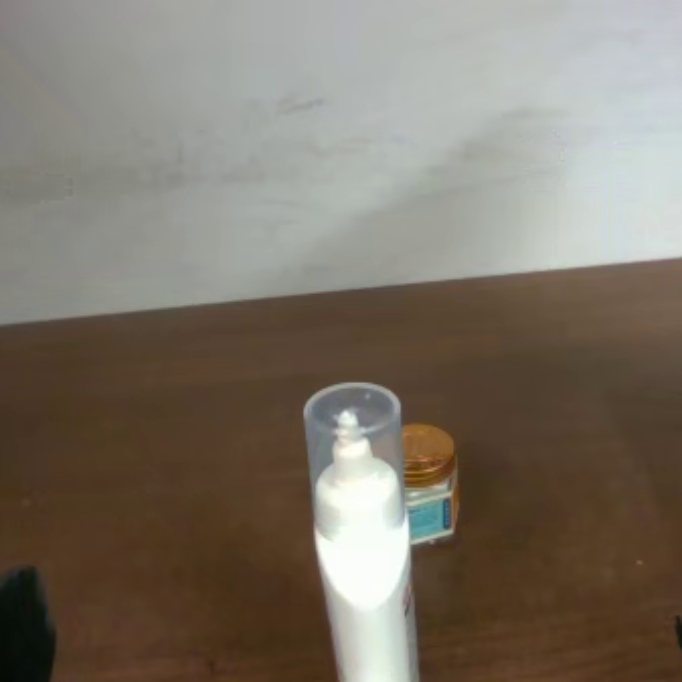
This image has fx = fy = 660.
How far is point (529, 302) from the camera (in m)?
0.576
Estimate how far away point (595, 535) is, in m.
0.331
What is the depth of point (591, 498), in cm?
35.5
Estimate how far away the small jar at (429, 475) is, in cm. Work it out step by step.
Actual size ≈ 5.9 cm
Edges: (427, 426), (434, 541)
Size in pixels = √((434 - 427)² + (541 - 426)²) = 115 px
Distance from the camera = focal length · actual size / size in pixels = 660 · 5.9 / 115 = 33.9 cm
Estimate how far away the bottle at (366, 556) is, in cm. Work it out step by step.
Actual size ≈ 2.8 cm
Edges: (317, 561), (410, 553)
Size in pixels = √((410 - 317)² + (561 - 553)²) = 93 px
Distance from the camera = focal length · actual size / size in pixels = 660 · 2.8 / 93 = 19.9 cm
